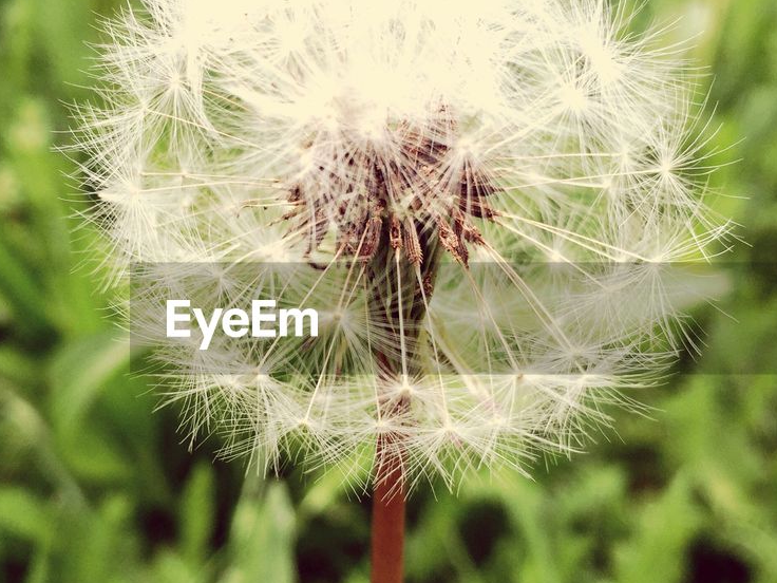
Checking: how far is the center of seed head at [391, 201] from pixel [279, 40]?
Just about 0.019 meters.
distance from camera to the center of seed head?
That's 0.123 meters.
Tell me how far it is between pixel [472, 428] and pixel [438, 198].
Looks like 0.017 meters.
